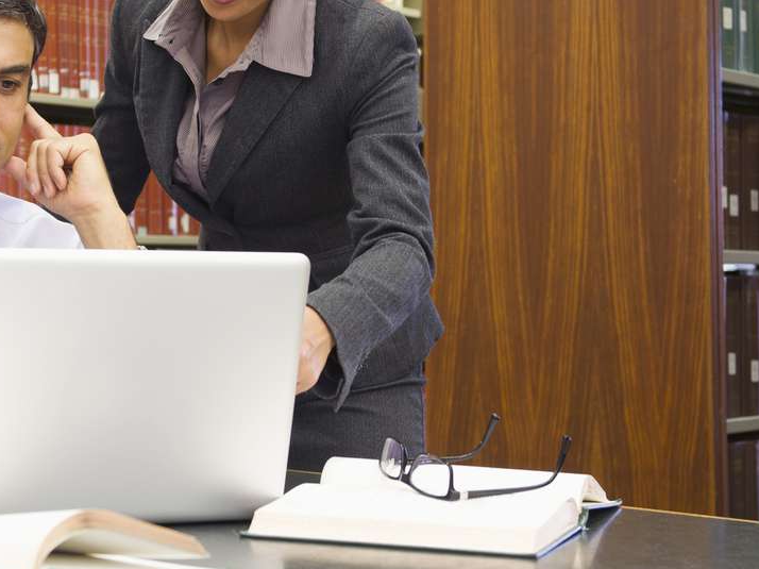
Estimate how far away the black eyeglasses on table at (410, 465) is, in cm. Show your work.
Opposite edges: (379, 469), (572, 444)
Real size ~ 16.2 cm
Apparent size = sqrt((572 - 379)**2 + (469 - 444)**2) = 195 px
Focal length ~ 1540 px
Distance from the camera = focal length * real size / apparent size = 1540 * 16.2 / 195 = 127.9 cm
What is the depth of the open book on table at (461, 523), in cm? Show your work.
Opposite edges: (266, 504), (585, 528)
Real size ~ 24.5 cm
Apparent size = sqrt((585 - 266)**2 + (528 - 504)**2) = 320 px
Distance from the camera = focal length * real size / apparent size = 1540 * 24.5 / 320 = 117.9 cm
